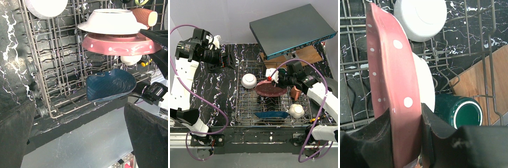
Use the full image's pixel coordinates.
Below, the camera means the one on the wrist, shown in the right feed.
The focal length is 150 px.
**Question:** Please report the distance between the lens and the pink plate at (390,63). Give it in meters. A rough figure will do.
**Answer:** It's 0.09 meters away.

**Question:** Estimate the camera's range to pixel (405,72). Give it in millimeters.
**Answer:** Looks like 99 millimeters.

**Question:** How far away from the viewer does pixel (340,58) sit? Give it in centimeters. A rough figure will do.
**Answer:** Roughly 27 centimeters from the viewpoint.

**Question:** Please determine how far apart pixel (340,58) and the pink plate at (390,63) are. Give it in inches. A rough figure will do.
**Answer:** 9 inches or so.

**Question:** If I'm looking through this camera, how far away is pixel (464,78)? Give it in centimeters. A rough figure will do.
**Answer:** 39 centimeters or so.

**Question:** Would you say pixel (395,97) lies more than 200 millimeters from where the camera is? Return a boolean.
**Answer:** False

